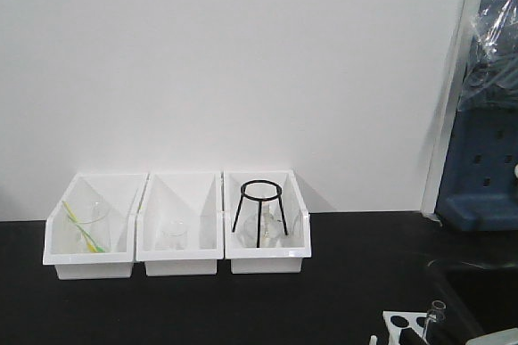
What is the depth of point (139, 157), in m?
0.940
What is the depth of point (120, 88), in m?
0.877
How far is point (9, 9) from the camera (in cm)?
81.1
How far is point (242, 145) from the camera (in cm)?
94.3
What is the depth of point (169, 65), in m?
0.866
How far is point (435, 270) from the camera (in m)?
0.833
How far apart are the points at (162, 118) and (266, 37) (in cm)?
26.3
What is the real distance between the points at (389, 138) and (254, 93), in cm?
31.5
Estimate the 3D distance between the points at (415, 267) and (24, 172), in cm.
82.9
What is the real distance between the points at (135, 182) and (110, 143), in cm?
9.9
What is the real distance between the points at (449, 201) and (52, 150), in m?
0.873
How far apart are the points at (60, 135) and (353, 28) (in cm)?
63.5
